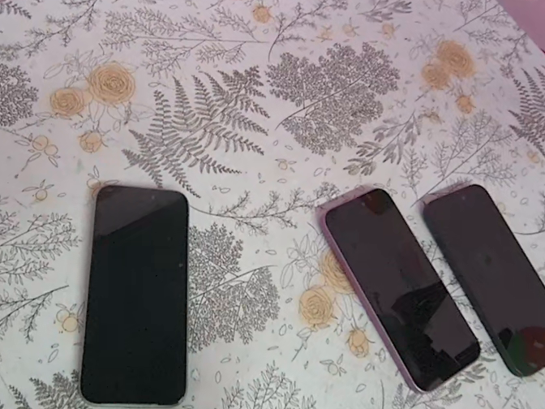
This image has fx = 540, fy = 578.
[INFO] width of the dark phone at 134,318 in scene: 6.6 cm
